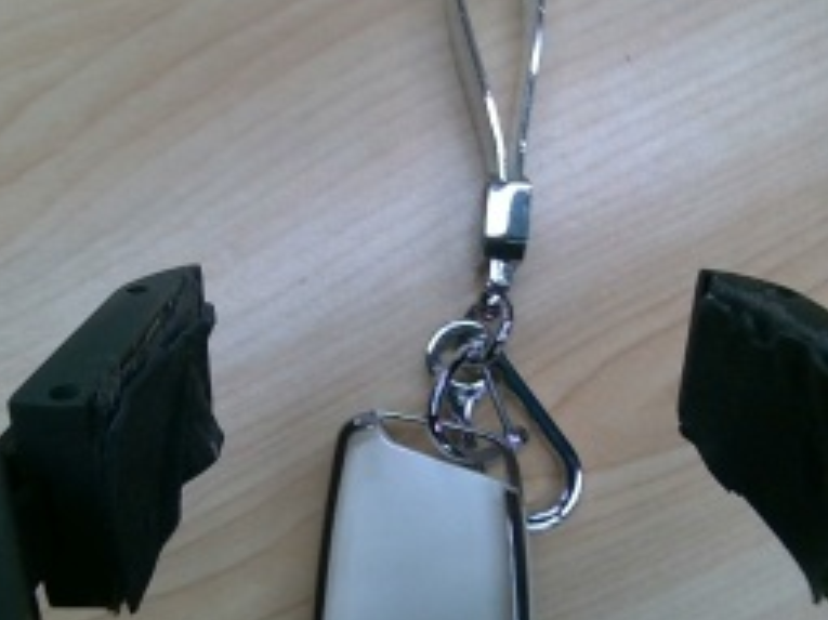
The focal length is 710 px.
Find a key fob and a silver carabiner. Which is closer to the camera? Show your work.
Key fob: pixel (420, 618), depth ≈ 12.7 cm
Silver carabiner: pixel (498, 228), depth ≈ 15.1 cm
Depths: 12.7 < 15.1
Closer: key fob
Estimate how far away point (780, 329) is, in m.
0.082
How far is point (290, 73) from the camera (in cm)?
16.6
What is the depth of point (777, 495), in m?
0.084
